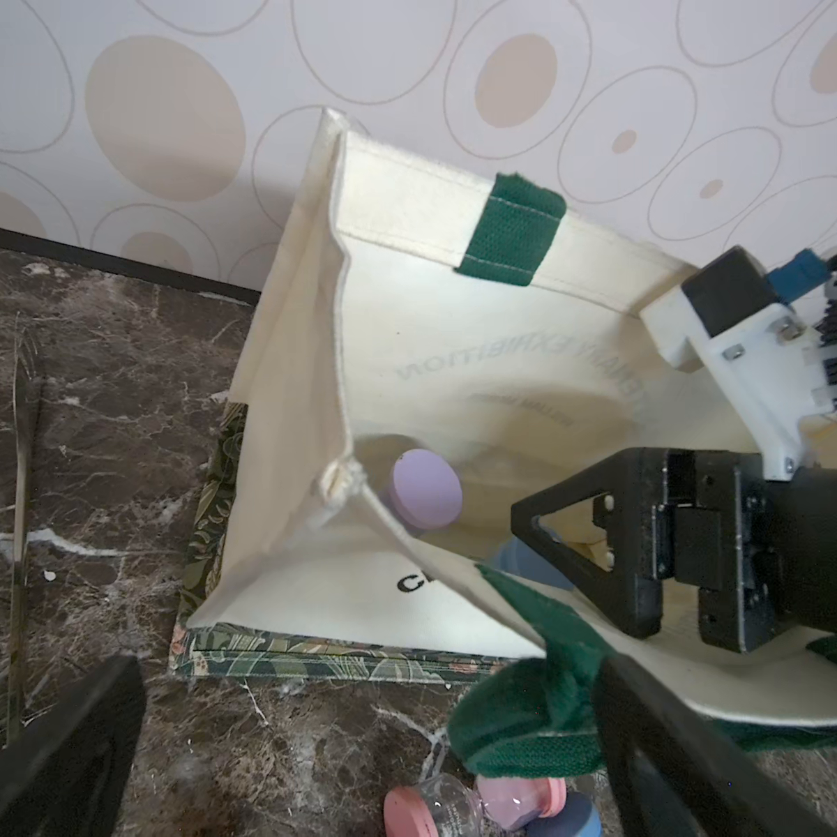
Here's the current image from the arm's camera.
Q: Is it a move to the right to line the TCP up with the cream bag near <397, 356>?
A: yes
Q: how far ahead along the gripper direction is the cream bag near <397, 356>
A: 16.0 centimeters
